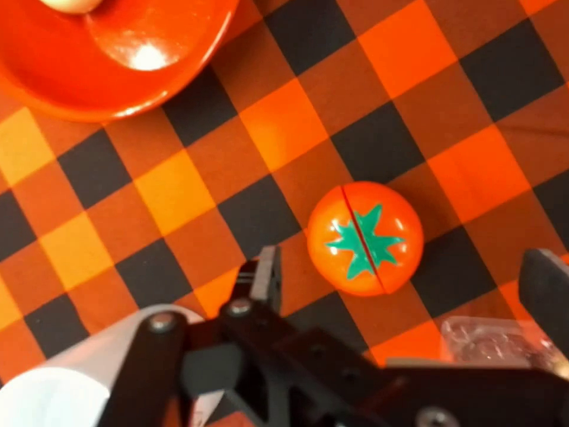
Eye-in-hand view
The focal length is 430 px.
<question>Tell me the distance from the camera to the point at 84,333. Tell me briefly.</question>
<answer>Somewhere near 30.2 cm.</answer>
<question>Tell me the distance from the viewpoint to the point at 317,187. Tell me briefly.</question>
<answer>Close to 25.6 cm.</answer>
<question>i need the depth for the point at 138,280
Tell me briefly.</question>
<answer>That's 28.9 cm.</answer>
